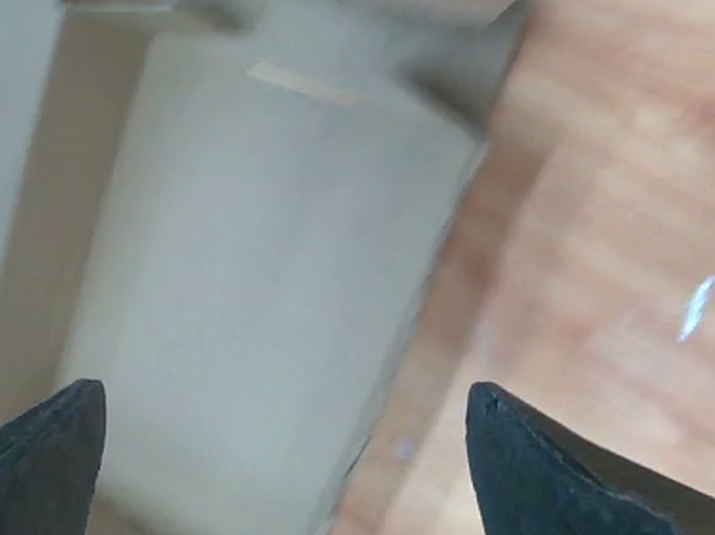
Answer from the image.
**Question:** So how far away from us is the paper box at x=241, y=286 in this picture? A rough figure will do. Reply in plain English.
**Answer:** Its depth is about 375 millimetres.

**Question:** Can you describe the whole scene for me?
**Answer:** A pale, greyish box-like container with raised sides lies at an angle on a reddish-brown wooden surface, with a small tan strip near the top of its flat interior. Two dark gripper fingers reach in from the bottom corners, and a bright glint shows on the wood at the right. The picture is rather blurry.

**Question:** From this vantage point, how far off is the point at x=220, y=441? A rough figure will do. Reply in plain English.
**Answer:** I'd say 384 millimetres.

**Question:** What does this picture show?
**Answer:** It shows a blurry close view of a pale, box-like container on a wooden surface, with two dark gripper fingers at the lower edges.

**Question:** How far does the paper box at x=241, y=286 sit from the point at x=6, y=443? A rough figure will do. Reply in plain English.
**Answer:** I get 273 millimetres.

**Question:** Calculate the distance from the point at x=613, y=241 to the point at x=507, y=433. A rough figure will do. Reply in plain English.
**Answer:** The distance is about 230 millimetres.

